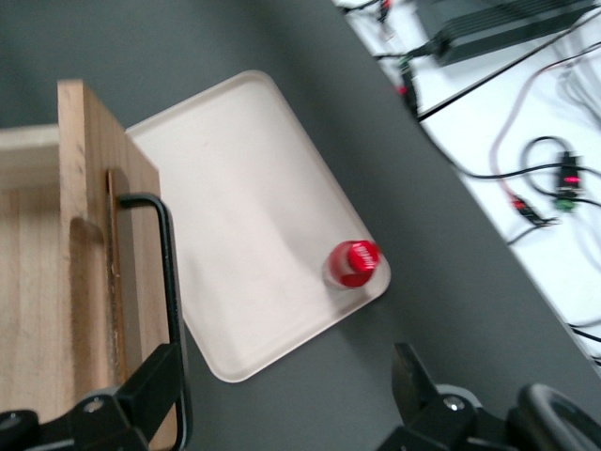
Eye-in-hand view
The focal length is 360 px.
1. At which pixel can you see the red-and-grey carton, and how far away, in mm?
I can't answer that: there isn't a red-and-grey carton in the photo.
2. Give a pixel on a handle, and its distance along the optical axis in mm.
[167, 282], 211 millimeters
